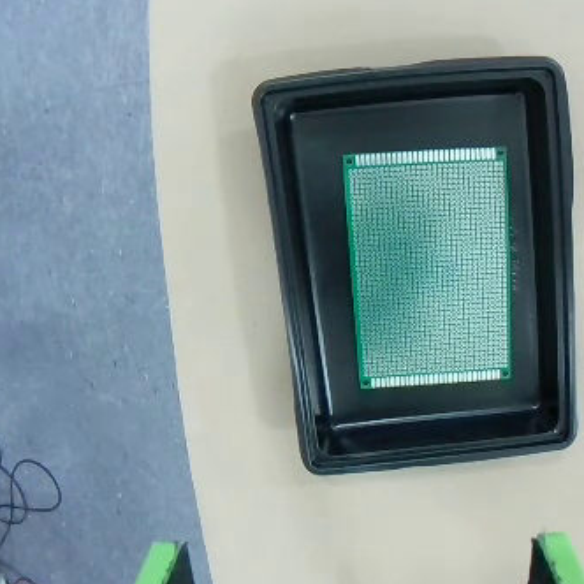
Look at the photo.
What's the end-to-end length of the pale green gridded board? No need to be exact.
Roughly 12 centimetres at its longest.
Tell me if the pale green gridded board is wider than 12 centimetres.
no
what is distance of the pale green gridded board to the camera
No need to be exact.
It's roughly 31 centimetres from the lens.
